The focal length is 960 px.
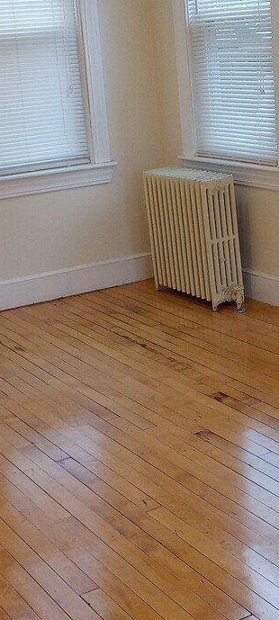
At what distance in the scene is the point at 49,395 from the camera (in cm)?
397

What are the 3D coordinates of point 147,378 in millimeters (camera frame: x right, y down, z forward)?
(33, 283, 4041)

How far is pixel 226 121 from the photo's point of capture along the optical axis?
16.4ft

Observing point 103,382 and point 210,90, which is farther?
point 210,90

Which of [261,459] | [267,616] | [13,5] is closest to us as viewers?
[267,616]

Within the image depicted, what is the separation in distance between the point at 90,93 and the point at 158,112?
475 mm

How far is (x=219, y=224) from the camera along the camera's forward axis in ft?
15.6

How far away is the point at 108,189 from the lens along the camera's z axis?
18.0 feet

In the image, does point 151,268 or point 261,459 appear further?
point 151,268

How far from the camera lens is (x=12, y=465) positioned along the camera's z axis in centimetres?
335

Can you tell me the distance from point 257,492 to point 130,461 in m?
0.51

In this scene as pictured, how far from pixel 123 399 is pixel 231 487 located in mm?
909

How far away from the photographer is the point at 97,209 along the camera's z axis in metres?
5.47

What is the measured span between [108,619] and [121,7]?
3.79 metres

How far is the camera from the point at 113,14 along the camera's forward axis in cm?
531

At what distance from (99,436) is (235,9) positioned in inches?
93.4

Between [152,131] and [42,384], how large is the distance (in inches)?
80.6

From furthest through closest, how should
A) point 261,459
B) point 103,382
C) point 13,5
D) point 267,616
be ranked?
point 13,5
point 103,382
point 261,459
point 267,616

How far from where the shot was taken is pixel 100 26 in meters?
5.27

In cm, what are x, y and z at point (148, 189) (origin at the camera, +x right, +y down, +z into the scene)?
(5, -65, 520)

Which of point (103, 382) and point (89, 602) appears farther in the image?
point (103, 382)

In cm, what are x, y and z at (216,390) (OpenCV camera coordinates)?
(30, 32, 381)

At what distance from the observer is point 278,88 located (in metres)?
4.47
